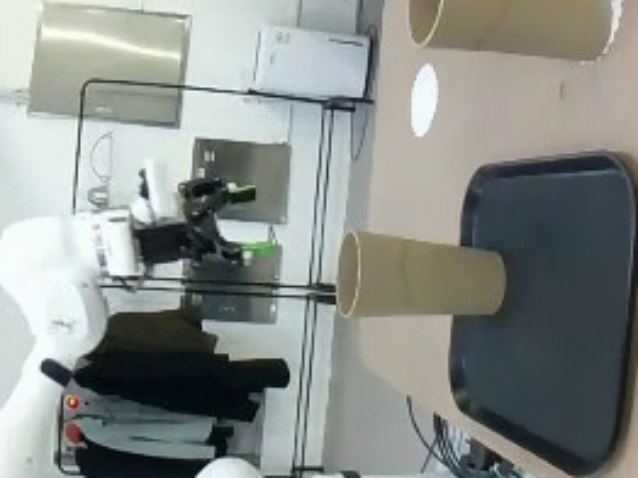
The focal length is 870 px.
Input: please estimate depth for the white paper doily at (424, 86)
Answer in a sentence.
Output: Along the camera's viewing axis, the white paper doily at (424, 86) is 1133 millimeters out.
